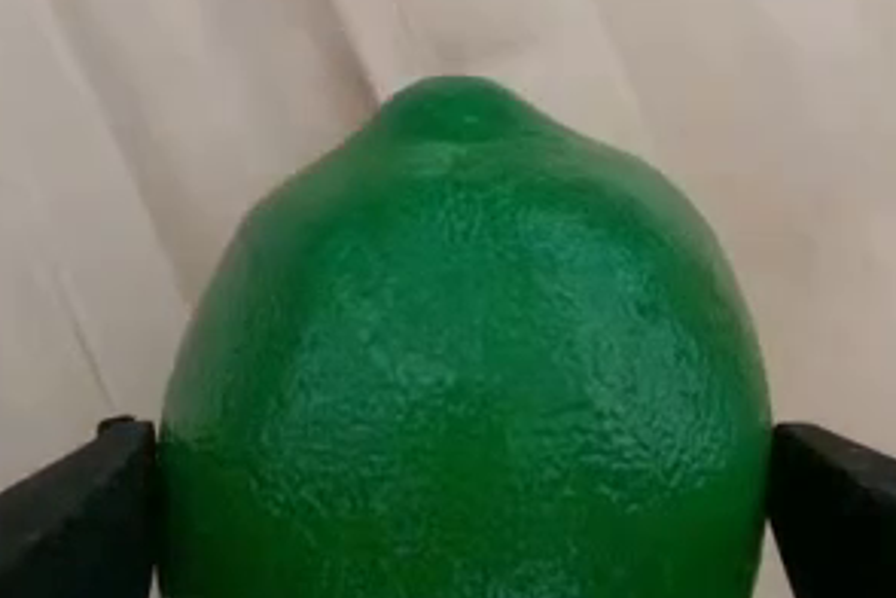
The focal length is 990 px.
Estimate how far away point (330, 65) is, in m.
0.185
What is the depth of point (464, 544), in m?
0.085
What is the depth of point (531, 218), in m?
0.092
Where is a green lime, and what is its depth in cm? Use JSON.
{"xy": [464, 468], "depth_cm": 8.5}
